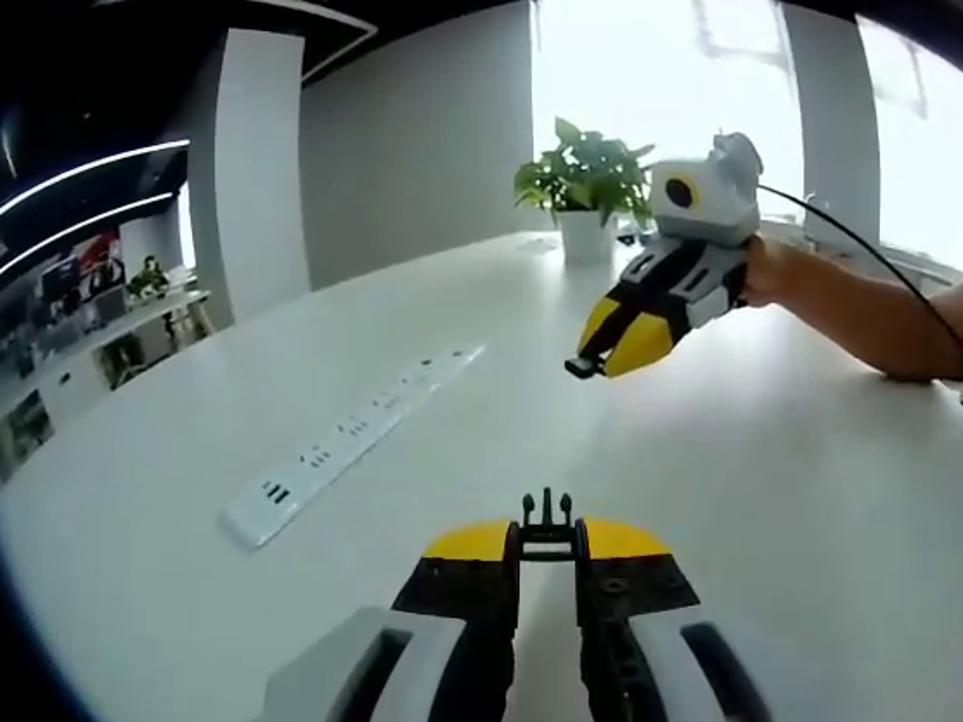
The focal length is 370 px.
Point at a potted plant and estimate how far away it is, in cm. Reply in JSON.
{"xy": [591, 179], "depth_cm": 73.9}
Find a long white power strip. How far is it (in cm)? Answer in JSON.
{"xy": [283, 490], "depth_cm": 18.8}
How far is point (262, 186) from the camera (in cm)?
169.8
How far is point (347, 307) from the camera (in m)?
0.61
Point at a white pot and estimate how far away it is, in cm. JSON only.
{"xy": [586, 243], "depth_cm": 84.8}
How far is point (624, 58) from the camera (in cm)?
172.0
